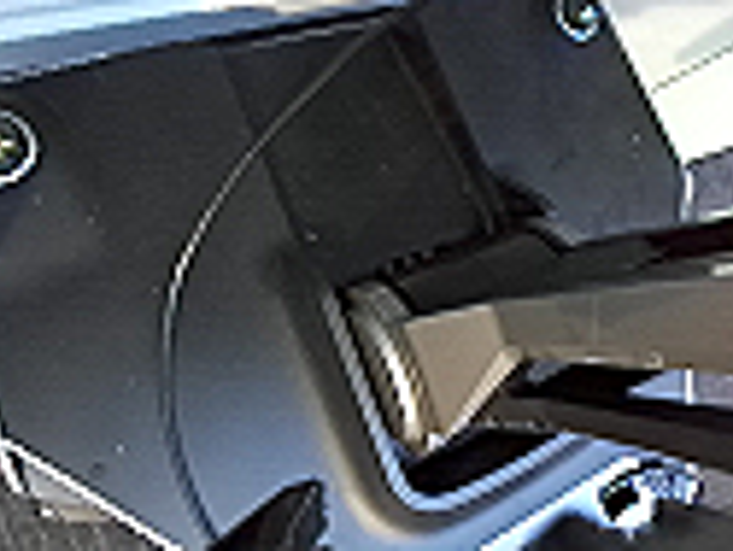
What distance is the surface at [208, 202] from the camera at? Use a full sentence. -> Along the camera's viewing axis, the surface at [208, 202] is 41.1 cm out.
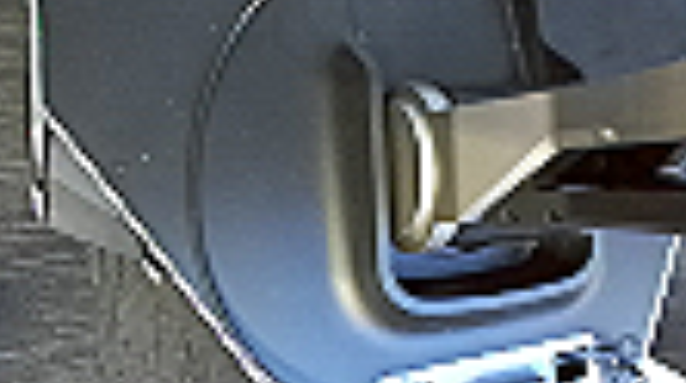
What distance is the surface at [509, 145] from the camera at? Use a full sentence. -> Along the camera's viewing axis, the surface at [509, 145] is 31.0 cm out.
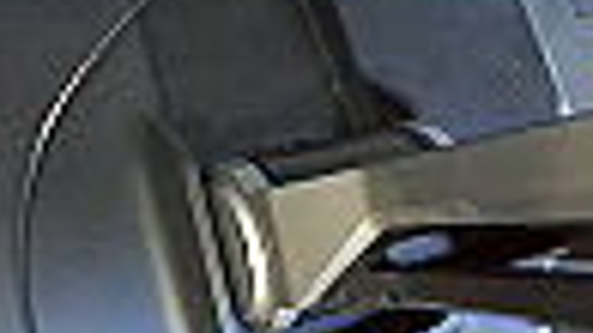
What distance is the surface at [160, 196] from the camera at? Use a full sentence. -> Along the camera's viewing axis, the surface at [160, 196] is 39.7 cm out.
